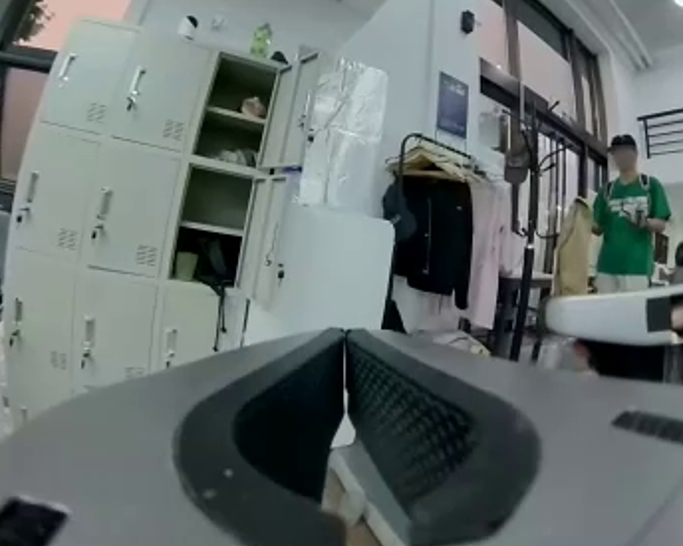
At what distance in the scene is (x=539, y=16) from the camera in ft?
8.955

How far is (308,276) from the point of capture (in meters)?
1.040

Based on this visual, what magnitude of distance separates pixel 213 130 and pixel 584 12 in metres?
5.602

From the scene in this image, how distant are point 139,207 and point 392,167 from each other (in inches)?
49.71

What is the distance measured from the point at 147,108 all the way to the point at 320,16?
4.083 feet

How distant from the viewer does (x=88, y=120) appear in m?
0.741

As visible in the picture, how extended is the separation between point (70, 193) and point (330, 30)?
1611 millimetres

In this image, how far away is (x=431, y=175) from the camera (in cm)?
157.0

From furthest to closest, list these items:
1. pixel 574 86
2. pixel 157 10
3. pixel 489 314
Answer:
pixel 574 86 > pixel 489 314 > pixel 157 10

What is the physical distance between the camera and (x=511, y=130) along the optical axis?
2623 mm

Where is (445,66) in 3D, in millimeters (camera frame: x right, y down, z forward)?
(792, -1462, 1769)

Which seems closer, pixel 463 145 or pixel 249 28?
pixel 249 28

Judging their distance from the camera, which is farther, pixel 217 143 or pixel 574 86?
pixel 574 86

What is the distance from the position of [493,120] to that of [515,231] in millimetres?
1445

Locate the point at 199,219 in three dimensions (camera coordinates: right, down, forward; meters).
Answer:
(-0.676, -0.230, 1.330)

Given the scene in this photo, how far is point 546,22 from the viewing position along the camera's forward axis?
9.270 feet

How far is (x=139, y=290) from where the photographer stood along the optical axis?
94.1 cm

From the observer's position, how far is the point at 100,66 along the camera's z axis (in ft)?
2.308

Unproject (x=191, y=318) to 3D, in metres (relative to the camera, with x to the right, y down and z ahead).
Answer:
(-0.529, 0.182, 1.034)

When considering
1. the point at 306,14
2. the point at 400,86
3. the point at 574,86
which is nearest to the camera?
the point at 306,14

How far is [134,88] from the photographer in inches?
30.50

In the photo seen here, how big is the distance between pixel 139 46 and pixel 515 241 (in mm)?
2324

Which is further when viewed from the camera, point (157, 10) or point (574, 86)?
point (574, 86)
